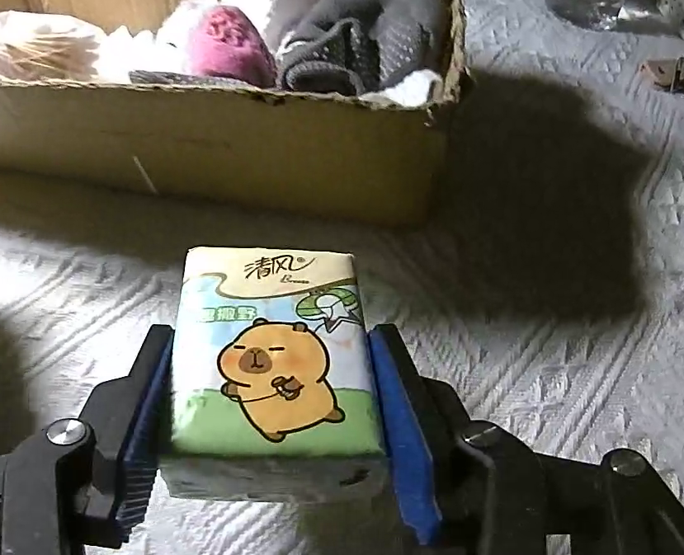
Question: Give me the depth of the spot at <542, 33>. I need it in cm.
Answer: ~28.7 cm

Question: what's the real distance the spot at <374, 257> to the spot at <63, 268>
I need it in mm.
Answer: ~123 mm

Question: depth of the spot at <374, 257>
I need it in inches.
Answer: ~7.4 in

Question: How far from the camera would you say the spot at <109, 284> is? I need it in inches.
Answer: ~7.1 in

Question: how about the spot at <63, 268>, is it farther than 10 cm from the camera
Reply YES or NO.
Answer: YES

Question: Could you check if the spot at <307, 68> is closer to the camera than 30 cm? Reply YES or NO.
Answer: YES

